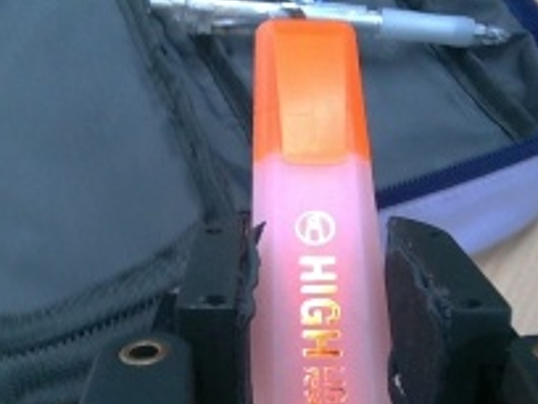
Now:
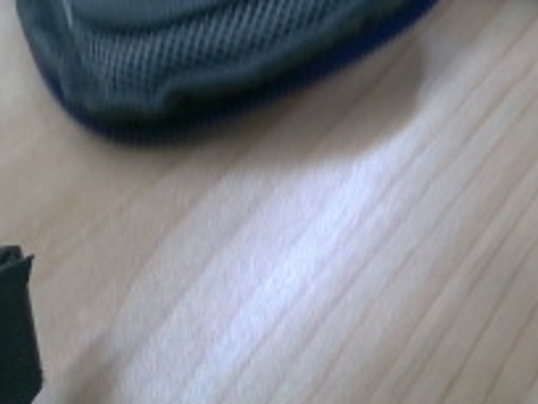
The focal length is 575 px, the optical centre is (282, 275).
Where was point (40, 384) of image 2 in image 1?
out of view
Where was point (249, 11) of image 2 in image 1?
[85, 340]
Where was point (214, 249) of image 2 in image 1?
out of view
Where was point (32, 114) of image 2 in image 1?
out of view
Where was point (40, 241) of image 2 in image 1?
out of view
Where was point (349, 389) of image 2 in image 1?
out of view
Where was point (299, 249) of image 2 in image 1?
out of view
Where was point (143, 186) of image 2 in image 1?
out of view
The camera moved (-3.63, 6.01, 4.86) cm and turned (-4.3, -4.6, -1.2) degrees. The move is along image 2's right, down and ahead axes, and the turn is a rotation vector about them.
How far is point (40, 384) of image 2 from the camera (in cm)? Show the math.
Match in image 1: out of view, so can't triangulate
Estimated depth ≈ 10.3 cm
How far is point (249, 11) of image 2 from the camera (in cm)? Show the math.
Match in image 1: (85, 340)
Lens distortion: small
Without the rotation = (85, 340) rotated by (4.3, 4.6, 1.2) degrees = (135, 292)
Shift in y = 292 - 11 = 281 px
Pixels from centre = 292 - 275 = 17 px
Depth = (focal length * move down - pixels from centre * move ahead) / shift = (575 * 6.01 - 17 * 4.86) / 281 = (3455.75 - 82.62) / 281 = 3373.13 / 281 = 12.0 cm
